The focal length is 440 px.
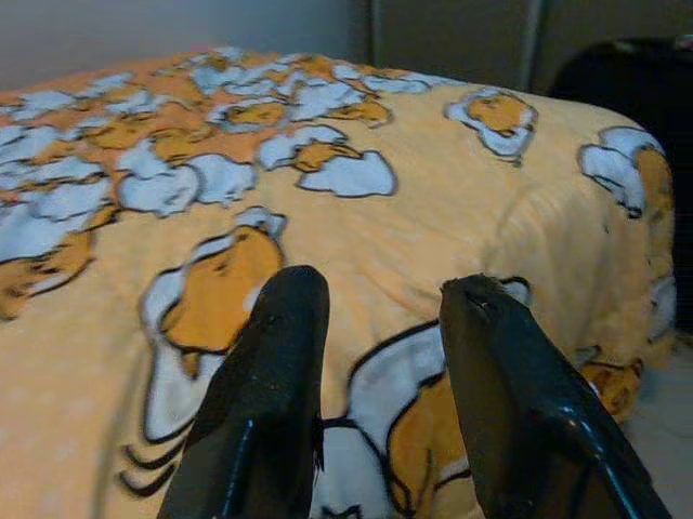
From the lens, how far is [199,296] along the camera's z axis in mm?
385

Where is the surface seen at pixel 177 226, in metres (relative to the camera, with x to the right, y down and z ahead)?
(-0.191, -0.039, 0.482)

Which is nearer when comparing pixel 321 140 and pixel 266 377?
pixel 266 377

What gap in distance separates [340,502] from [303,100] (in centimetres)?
68.5

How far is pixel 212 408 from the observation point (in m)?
0.062

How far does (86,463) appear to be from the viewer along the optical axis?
0.930ft

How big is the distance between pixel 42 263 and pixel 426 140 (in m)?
0.484

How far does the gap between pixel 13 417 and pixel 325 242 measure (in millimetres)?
279

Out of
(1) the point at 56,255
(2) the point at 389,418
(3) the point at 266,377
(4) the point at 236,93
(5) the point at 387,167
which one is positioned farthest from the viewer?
(4) the point at 236,93

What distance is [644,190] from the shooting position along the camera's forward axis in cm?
57.8

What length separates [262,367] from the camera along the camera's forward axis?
0.214ft

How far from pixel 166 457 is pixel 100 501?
41mm

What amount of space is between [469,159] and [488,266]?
201 millimetres

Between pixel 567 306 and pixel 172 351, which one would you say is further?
pixel 567 306

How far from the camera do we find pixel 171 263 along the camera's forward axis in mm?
426

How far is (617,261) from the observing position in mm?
559

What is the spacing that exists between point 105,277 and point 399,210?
1.001 feet

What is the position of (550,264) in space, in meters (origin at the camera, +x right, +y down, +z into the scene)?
(0.209, 0.003, 0.459)

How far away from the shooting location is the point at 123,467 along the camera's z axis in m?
0.279

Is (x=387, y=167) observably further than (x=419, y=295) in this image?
Yes

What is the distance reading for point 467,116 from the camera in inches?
26.27

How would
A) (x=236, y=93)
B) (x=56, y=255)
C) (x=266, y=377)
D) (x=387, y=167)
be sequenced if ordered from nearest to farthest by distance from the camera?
(x=266, y=377)
(x=56, y=255)
(x=387, y=167)
(x=236, y=93)

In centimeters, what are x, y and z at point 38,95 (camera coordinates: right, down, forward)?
(-70.3, -37.5, 98.3)
